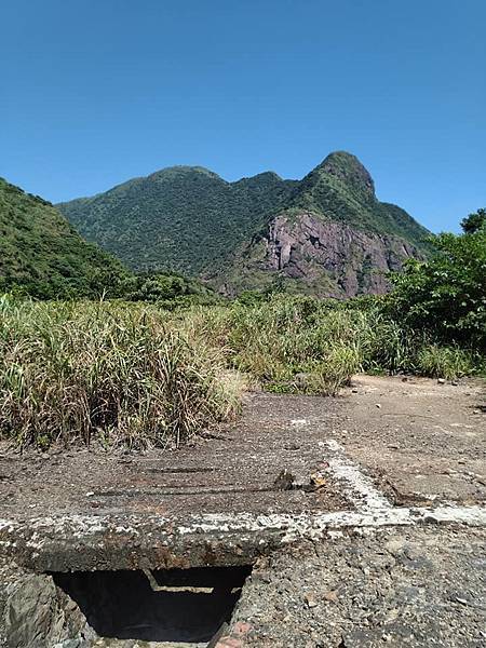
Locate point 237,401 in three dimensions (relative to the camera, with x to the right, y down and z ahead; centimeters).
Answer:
(-6, 73, 488)

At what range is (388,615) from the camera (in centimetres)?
195

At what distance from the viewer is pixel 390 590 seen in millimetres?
2086

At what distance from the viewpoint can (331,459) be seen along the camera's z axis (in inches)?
142

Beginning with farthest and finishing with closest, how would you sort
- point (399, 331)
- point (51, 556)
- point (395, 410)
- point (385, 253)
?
point (385, 253)
point (399, 331)
point (395, 410)
point (51, 556)

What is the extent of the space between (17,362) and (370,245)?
7655 cm

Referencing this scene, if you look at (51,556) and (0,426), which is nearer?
(51,556)

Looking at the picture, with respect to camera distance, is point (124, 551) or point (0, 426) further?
point (0, 426)

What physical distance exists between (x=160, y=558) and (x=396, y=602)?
41.5 inches

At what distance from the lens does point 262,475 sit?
332cm

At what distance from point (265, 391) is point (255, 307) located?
381cm

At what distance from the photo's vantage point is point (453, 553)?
2.32m

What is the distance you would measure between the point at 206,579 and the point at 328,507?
38.0 inches

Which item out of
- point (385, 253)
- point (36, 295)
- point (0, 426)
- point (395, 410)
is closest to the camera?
point (0, 426)

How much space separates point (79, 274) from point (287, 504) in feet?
106

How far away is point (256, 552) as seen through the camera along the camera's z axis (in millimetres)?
2418

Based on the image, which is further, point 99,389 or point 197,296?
point 197,296

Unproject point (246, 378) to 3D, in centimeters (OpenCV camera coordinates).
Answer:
(5, 67, 638)

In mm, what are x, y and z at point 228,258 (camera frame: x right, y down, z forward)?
(-2049, -9183, 73000)

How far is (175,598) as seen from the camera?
3139mm

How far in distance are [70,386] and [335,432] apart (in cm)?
222

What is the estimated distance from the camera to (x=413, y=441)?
163 inches

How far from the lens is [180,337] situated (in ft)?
15.7
